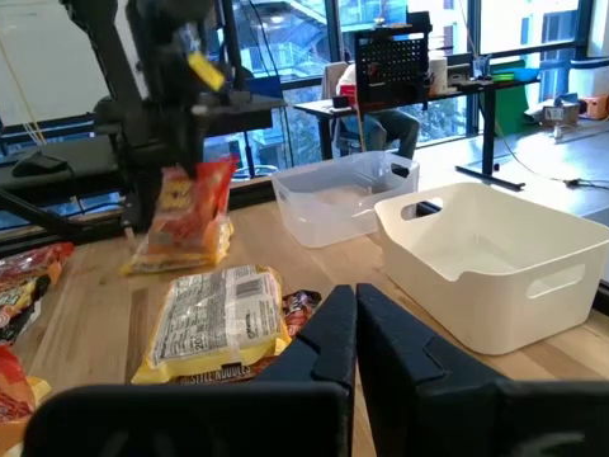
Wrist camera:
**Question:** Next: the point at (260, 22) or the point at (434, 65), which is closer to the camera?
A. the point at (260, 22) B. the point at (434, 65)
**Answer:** B

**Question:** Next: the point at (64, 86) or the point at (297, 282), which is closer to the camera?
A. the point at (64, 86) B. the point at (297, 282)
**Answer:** B

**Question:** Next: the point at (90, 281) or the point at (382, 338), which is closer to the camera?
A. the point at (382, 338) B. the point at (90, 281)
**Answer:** A

